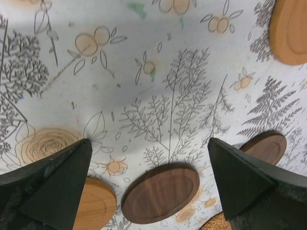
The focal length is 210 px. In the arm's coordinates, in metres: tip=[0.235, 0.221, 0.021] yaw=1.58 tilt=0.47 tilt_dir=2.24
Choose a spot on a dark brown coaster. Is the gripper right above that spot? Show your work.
Dark brown coaster: pixel (161, 192)
Going straight down, the gripper lands at: (141, 128)
Offset right in the image ≈ 0.017 m
Offset up in the image ≈ -0.084 m
Image right, in the arm's axes = (cos(yaw), sin(yaw)) = (cos(1.58), sin(1.58)) = (-0.009, 1.000)
Image up, in the arm's axes = (-sin(yaw), cos(yaw)) = (-1.000, -0.009)
Move = offset right * image right + offset up * image up = 0.017 * (-0.009, 1.000) + (-0.084) * (-1.000, -0.009) = (0.084, 0.018) m
Target = tip + move = (0.235, 0.221) + (0.084, 0.018) = (0.319, 0.239) m
Length of the move = sqrt(0.084^2 + 0.018^2) = 0.086 m
Lined up (within 0.02 m)? 0.086 >= 0.02, so no
